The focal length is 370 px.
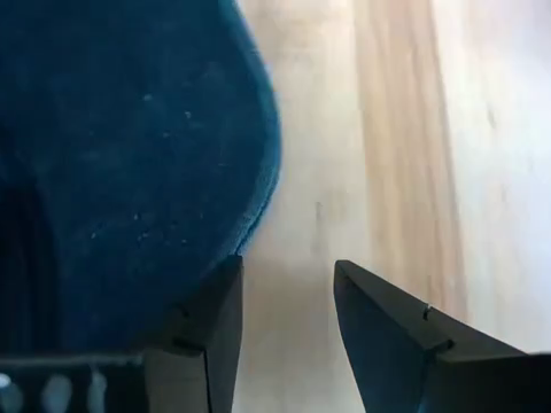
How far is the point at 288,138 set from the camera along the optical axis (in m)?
0.125

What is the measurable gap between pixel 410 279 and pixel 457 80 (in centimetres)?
7.9

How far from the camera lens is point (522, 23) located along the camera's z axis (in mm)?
158

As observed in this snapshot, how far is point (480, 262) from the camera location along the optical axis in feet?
0.446

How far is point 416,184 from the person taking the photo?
135mm

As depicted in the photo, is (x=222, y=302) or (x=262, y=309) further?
(x=262, y=309)

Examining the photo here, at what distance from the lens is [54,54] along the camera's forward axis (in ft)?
0.354

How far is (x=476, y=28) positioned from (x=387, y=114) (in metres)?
0.058

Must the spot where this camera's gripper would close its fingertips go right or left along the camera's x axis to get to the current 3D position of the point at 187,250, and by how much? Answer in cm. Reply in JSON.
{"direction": "left", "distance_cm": 3.1}

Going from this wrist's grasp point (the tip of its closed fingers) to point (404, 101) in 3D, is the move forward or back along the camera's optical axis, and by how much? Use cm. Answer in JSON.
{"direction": "forward", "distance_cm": 2.9}

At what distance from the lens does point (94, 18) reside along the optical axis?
11.1cm

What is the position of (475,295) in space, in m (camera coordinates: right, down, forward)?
(0.070, 0.031, 0.133)

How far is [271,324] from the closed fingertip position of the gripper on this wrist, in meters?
0.017

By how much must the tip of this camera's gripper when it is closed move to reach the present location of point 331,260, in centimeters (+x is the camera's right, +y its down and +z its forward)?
(1.3, -0.3, 1.2)

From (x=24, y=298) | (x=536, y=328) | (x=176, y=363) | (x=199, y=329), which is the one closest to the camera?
(x=176, y=363)

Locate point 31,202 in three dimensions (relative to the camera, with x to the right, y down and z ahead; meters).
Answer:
(-0.068, -0.001, 0.100)

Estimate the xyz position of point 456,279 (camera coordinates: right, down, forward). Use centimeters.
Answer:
(6.3, 2.6, 13.3)

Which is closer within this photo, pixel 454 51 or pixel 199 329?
pixel 199 329

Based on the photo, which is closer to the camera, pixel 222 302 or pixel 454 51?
pixel 222 302

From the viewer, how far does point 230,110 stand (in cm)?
11.7

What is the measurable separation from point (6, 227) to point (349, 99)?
11.5cm

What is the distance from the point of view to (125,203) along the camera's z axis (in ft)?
0.347

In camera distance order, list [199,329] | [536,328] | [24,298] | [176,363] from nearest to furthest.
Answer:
[176,363] → [199,329] → [24,298] → [536,328]

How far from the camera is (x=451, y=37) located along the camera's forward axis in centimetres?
14.9

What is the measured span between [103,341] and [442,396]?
0.272 feet

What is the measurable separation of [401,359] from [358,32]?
0.116 metres

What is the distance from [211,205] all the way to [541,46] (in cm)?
15.2
